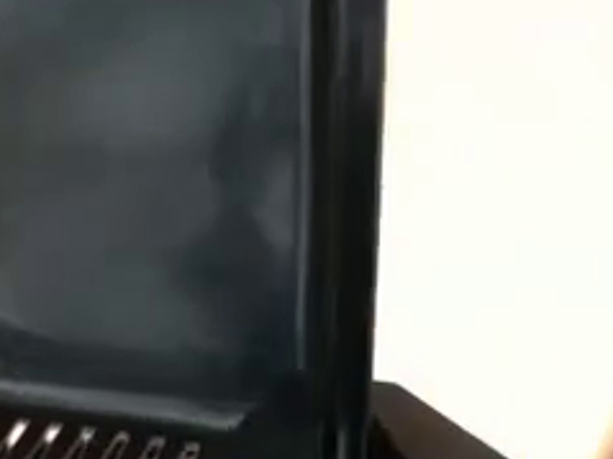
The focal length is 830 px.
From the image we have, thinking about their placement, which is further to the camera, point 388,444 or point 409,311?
point 409,311

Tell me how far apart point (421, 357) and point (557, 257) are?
4.7cm

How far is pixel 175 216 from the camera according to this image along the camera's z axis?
19.0 cm

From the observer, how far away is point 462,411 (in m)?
0.245

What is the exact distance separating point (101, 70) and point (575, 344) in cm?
15.6

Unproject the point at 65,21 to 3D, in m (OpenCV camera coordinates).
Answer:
(-0.051, -0.044, 0.176)

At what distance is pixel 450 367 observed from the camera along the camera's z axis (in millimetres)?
239

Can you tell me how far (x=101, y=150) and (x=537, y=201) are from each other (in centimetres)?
11.7

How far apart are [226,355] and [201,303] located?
1.4cm

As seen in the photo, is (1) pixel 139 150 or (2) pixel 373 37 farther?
(1) pixel 139 150

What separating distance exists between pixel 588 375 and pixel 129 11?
169 millimetres

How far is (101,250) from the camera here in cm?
19.4

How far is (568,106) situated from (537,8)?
2.7 cm

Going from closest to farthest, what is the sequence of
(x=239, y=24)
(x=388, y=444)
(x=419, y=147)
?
(x=388, y=444), (x=239, y=24), (x=419, y=147)

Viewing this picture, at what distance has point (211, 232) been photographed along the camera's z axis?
0.190m

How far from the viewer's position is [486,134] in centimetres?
21.9

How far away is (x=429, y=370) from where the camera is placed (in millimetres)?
238

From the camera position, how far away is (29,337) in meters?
0.201

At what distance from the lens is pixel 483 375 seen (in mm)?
243

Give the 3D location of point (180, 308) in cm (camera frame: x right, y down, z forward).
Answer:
(-3.0, 1.9, 19.7)

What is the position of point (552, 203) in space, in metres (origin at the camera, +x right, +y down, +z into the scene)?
(0.067, -0.007, 0.230)

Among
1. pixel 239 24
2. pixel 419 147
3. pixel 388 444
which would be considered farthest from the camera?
pixel 419 147

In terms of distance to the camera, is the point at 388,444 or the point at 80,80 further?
the point at 80,80
